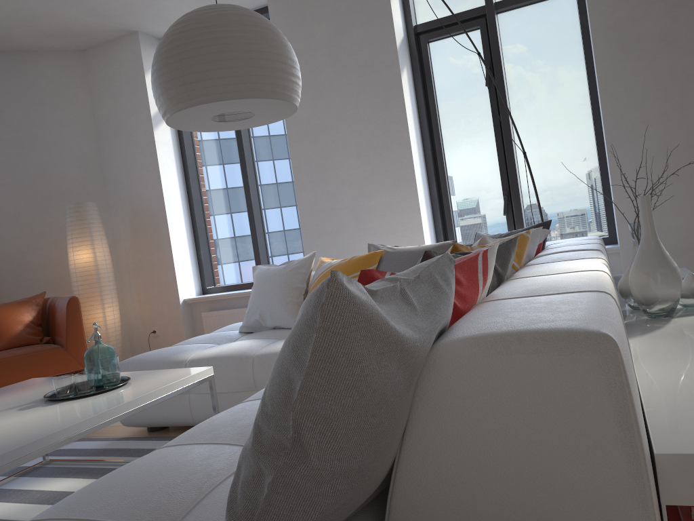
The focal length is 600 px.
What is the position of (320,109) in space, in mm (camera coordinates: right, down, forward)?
(-209, -1177, 4690)

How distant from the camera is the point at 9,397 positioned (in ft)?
8.34

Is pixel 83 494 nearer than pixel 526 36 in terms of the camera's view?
Yes

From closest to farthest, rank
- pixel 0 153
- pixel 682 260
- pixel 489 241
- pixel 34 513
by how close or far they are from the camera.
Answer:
pixel 489 241 < pixel 34 513 < pixel 682 260 < pixel 0 153

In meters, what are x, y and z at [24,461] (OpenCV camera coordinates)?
(-0.93, 0.58, 1.73)

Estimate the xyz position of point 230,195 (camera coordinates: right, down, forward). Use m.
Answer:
(-1.09, -0.60, 5.61)

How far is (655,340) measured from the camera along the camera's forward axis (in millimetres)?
1647

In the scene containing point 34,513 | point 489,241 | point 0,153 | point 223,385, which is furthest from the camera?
point 0,153

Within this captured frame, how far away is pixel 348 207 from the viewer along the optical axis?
4.67 m

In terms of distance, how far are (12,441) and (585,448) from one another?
65.7 inches

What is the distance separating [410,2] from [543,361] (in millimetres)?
4458

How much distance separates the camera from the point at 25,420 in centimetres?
205

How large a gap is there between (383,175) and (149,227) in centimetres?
227

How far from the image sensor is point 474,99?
15.4 feet

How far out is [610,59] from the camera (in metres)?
3.89

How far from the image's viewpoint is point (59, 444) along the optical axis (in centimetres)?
184

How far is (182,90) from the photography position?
220 cm

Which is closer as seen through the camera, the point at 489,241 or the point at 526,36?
the point at 489,241

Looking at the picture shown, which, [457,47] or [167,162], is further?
[167,162]

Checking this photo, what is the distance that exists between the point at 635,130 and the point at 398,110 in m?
1.61

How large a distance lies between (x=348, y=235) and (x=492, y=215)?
1.14 meters

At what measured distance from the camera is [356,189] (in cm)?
463

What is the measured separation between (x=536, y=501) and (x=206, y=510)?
637mm
